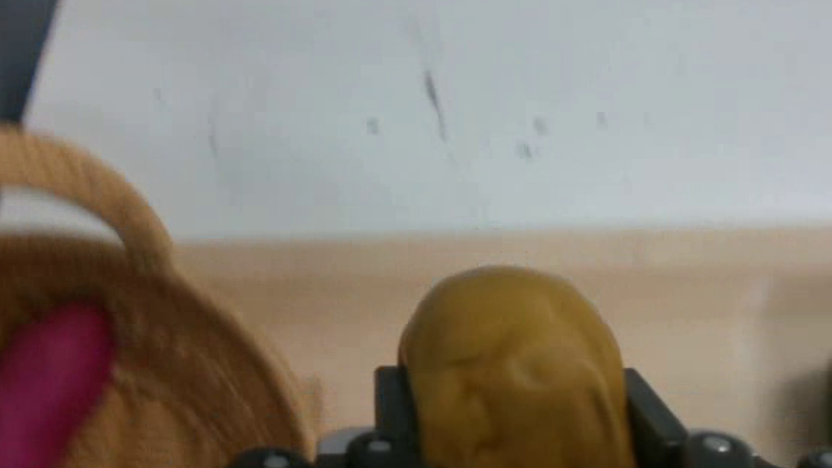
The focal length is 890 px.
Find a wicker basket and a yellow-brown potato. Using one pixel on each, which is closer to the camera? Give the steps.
Wicker basket: pixel (184, 417), depth ≈ 38.2 cm
Yellow-brown potato: pixel (522, 401), depth ≈ 15.0 cm
Depths: 15.0 < 38.2
Closer to the camera: yellow-brown potato
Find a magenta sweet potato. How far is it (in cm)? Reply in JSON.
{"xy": [28, 417], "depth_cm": 35.5}
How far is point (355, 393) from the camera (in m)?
0.404
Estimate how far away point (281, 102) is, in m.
0.463
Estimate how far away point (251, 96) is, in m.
0.465
